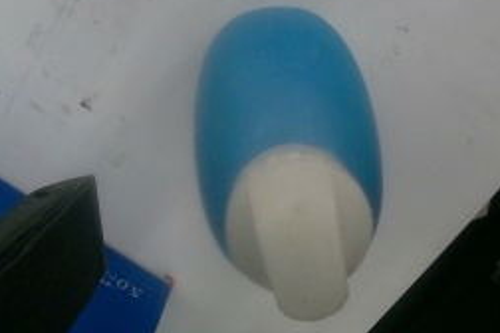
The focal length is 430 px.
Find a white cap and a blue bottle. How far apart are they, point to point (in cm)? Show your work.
White cap: pixel (298, 222), depth: about 8.6 cm
Blue bottle: pixel (286, 145), depth: about 10.3 cm
Offset across the image: about 1.6 cm
Depth offset = 10.3 - 8.6 = 1.7 cm
Distance = sqrt(offset across the image^2 + depth offset^2) = sqrt(1.6^2 + 1.7^2) = 2.3 cm
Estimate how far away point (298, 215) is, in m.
0.087
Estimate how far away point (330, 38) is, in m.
0.260
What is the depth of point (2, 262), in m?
0.065
